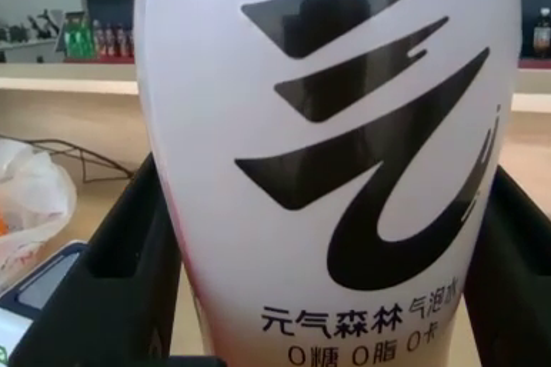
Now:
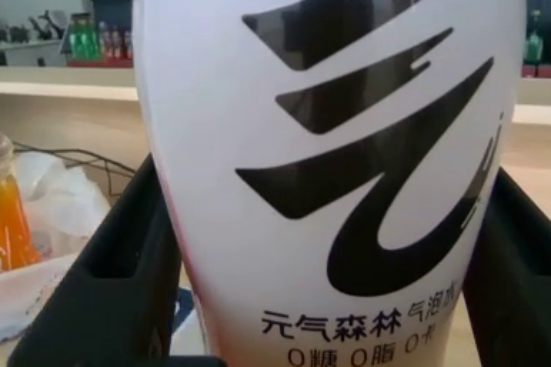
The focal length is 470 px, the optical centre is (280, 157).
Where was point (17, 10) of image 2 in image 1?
[16, 9]
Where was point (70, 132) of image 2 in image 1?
[50, 124]
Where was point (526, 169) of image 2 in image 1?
hidden
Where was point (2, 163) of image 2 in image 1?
out of view
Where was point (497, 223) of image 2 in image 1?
on the gripper
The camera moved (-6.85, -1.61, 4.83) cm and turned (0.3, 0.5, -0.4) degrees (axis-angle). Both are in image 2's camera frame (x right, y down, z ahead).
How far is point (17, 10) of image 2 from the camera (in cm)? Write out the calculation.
In image 1: (16, 9)
Lens distortion: small
With the camera's turn undone = (16, 9) rotated by (-0.3, -0.5, 0.4) degrees = (12, 9)
Parallax in x = 12 - 17 = -5 px, too small to triangulate
Depth by eye ≈ 349.5 cm
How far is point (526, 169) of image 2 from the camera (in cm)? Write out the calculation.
In image 1: hidden, so can't triangulate
Depth by eye ≈ 53.2 cm
